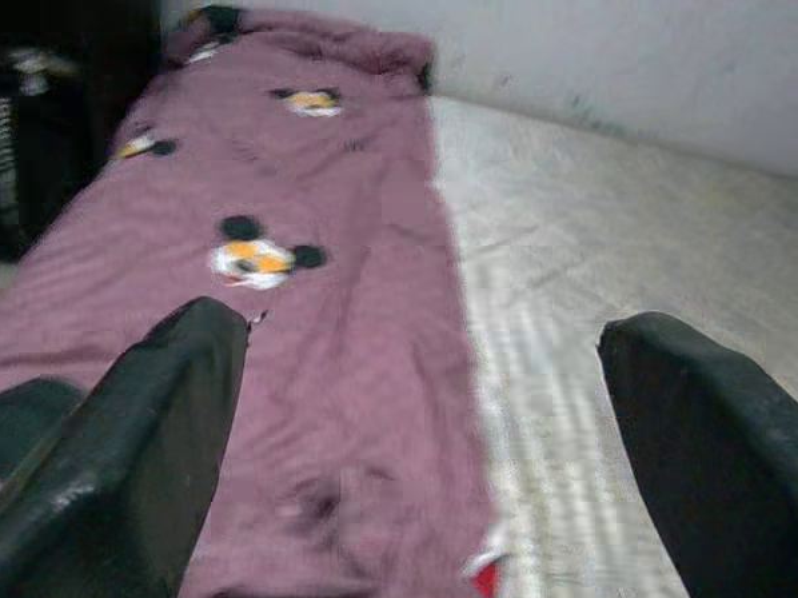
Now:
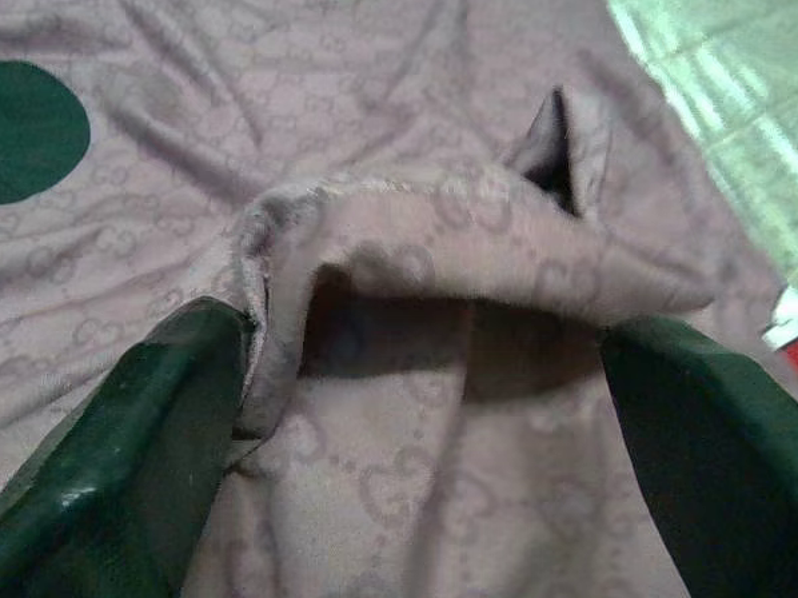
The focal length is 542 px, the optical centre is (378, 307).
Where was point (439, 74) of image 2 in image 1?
[321, 369]
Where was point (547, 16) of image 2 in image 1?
[405, 301]
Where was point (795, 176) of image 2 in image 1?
[558, 411]
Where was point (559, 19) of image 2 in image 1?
[412, 302]
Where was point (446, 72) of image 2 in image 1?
[325, 368]
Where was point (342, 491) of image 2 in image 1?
out of view
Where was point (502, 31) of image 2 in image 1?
[370, 321]
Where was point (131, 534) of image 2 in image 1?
on the gripper
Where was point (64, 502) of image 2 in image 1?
on the gripper
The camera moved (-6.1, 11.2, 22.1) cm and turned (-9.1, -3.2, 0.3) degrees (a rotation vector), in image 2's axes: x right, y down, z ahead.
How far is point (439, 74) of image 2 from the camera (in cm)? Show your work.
Same point in image 1: (321, 369)
Lens distortion: small
Corrected for the turn = (321, 369) rotated by (9.1, 3.2, -0.3) degrees = (352, 283)
Disparity in y = 283 - 74 = 209 px
Pixels from centre = 283 - 307 = -24 px
Depth = (focal length * move down - pixels from centre * move ahead) / disparity = (542 * 11.2 - (-24) * 22.1) / 209 = (6070.4 - (-530.4)) / 209 = 6600.8 / 209 = 31.6 cm
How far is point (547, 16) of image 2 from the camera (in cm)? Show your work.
Same point in image 1: (405, 301)
Lens distortion: small
Corrected for the turn = (405, 301) rotated by (9.1, 3.2, -0.3) degrees = (436, 214)
Disparity in y = 214 - 16 = 198 px
Pixels from centre = 214 - 307 = -93 px
Depth = (focal length * move down - pixels from centre * move ahead) / disparity = (542 * 11.2 - (-93) * 22.1) / 198 = (6070.4 - (-2055.3)) / 198 = 8125.7 / 198 = 41.0 cm
